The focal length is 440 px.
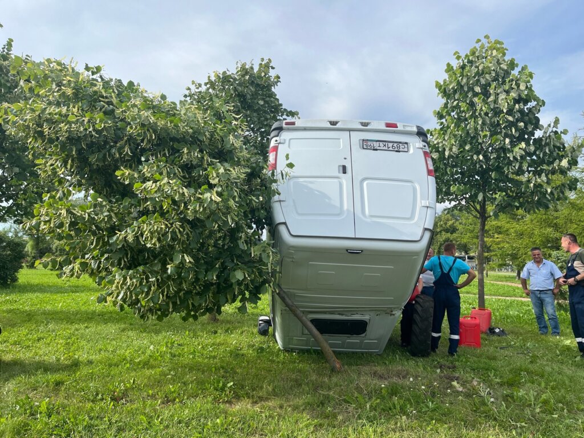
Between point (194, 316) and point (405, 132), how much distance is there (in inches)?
125

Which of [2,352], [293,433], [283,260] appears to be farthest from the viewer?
[2,352]

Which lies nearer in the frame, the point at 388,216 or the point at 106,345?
the point at 388,216

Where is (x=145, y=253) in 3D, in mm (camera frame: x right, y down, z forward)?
(-1404, 331, 4234)

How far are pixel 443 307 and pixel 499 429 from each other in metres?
2.94

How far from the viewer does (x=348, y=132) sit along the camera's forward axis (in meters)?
5.19

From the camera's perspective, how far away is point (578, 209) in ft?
49.8

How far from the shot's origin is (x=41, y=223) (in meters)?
4.06

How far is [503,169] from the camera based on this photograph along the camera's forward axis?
8180 mm

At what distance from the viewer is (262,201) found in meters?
4.71

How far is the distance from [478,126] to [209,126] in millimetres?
5805

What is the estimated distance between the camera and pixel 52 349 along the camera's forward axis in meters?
6.79

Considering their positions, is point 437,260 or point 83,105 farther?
point 437,260

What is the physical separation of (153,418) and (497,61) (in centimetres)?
831

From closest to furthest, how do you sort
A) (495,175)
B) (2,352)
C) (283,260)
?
(283,260), (2,352), (495,175)

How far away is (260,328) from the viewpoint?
772 centimetres

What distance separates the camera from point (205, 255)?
4406 millimetres

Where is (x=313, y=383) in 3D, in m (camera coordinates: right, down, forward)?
(0.25, 1.88, 5.04)

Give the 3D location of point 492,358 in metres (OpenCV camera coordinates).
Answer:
(2.84, 1.97, 6.24)

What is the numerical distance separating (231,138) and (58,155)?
1.73 m

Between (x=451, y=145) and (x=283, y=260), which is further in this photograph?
(x=451, y=145)

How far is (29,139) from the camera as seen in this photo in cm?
429

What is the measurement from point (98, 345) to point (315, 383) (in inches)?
154
